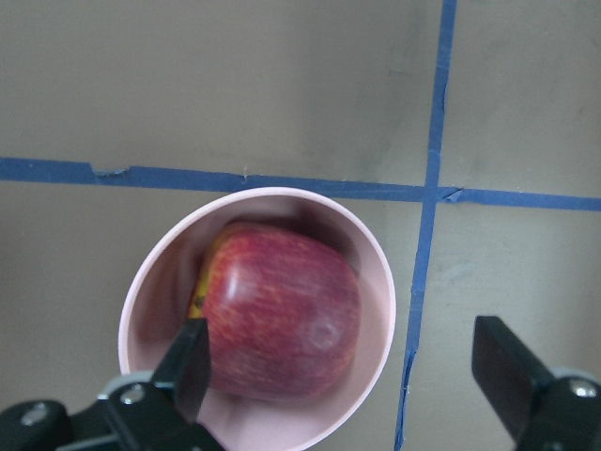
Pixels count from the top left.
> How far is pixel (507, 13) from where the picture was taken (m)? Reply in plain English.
The depth of pixel (507, 13) is 0.274 m.
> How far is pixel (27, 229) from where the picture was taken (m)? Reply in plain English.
The depth of pixel (27, 229) is 0.194 m.
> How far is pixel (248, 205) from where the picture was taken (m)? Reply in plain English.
The depth of pixel (248, 205) is 0.197 m.
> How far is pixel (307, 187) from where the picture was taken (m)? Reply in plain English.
The depth of pixel (307, 187) is 0.241 m.
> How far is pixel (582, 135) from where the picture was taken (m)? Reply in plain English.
The depth of pixel (582, 135) is 0.314 m.
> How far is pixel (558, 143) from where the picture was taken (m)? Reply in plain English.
The depth of pixel (558, 143) is 0.306 m.
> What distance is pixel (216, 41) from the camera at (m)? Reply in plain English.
Pixel (216, 41) lies at roughly 0.212 m from the camera.
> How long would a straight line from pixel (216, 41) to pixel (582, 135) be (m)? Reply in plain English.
The distance separating pixel (216, 41) and pixel (582, 135) is roughly 0.263 m.
